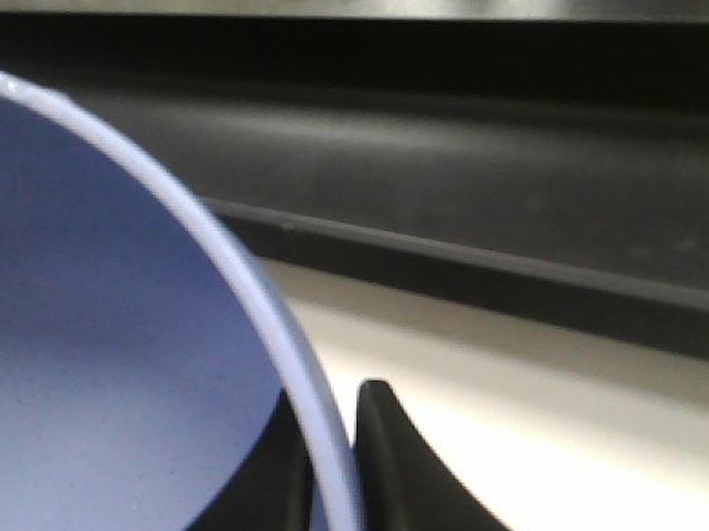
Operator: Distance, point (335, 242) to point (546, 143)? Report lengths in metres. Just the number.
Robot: 0.117
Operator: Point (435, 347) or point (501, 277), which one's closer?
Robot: point (501, 277)
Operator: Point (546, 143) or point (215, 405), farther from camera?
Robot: point (546, 143)
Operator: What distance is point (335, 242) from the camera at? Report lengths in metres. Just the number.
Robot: 0.343
